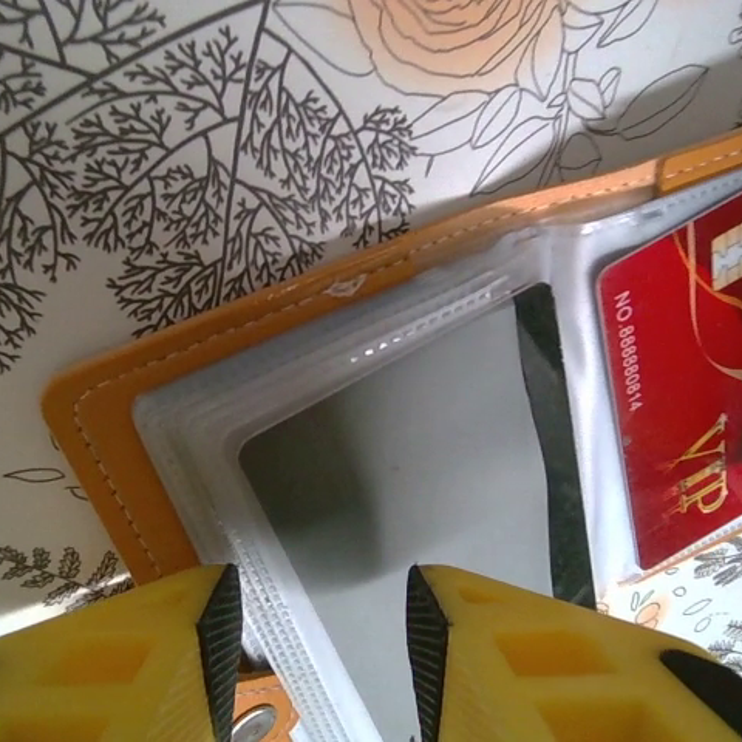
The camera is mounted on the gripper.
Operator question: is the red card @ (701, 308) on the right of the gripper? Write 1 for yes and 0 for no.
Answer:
1
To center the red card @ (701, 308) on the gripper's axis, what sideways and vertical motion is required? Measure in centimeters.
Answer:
Move 6.6cm right and 3.6cm up.
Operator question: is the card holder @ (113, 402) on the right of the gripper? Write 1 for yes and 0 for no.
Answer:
0
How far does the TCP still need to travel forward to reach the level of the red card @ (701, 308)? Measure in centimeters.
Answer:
Around 2.9cm to go.
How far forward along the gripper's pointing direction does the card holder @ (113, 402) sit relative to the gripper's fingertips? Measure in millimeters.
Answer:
Looks like 5mm.
